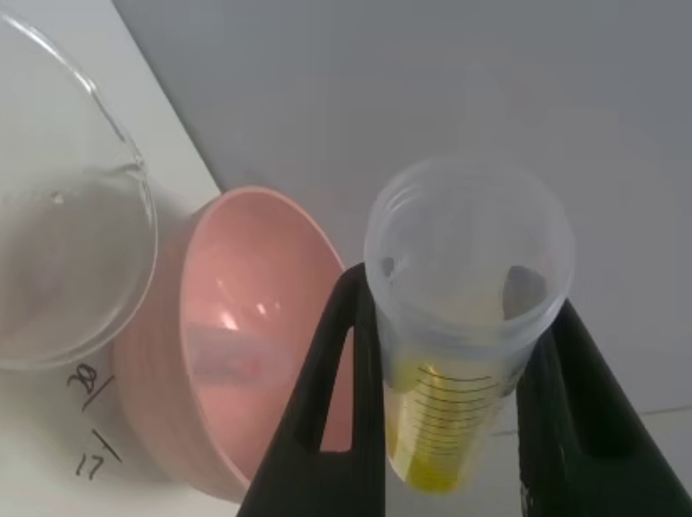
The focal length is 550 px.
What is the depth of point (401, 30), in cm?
27.8
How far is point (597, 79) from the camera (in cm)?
27.8
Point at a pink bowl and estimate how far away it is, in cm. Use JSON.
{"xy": [248, 268], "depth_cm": 29.0}
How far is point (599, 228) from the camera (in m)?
0.322
